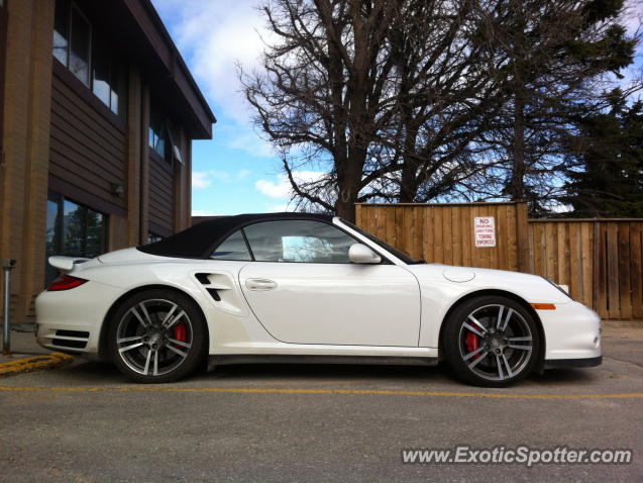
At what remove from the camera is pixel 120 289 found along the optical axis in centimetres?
406

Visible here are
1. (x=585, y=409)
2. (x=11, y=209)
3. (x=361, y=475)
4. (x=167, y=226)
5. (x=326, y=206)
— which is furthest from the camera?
(x=167, y=226)

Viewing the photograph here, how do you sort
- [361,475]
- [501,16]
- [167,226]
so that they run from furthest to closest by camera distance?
[167,226] > [501,16] > [361,475]

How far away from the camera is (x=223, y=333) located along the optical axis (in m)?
4.00

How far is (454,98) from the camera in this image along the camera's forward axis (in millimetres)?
11560

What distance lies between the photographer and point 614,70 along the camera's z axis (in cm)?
1291

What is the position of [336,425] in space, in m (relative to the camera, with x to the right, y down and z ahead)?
(0.08, 1.03, 2.99)

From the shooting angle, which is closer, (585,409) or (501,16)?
(585,409)

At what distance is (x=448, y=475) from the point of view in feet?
7.70

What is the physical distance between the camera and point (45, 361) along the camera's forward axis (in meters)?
4.65

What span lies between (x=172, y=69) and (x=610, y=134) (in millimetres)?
11621

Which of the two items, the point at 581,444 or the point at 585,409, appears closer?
the point at 581,444

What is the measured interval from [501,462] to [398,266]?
1.89m

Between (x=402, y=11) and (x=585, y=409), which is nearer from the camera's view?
(x=585, y=409)

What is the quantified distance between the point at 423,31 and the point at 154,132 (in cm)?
868

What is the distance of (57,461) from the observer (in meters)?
2.45

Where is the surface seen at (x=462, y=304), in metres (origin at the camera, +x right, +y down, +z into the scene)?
(1.06, 0.47, 4.02)

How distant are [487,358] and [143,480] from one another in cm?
267

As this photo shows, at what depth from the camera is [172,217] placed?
18.3 m

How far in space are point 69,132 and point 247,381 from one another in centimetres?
777

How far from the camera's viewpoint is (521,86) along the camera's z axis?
11.4 meters

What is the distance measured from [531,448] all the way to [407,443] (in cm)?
61

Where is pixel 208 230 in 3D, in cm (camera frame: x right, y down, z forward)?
(-95, -9, 449)
